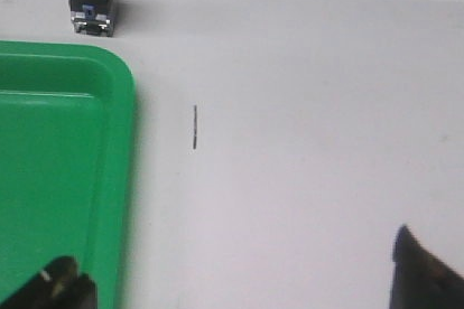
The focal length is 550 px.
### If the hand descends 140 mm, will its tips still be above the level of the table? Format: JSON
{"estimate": true}

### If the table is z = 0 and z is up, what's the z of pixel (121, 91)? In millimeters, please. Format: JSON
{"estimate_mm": 29}

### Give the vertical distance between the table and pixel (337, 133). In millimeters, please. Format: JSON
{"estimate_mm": 0}

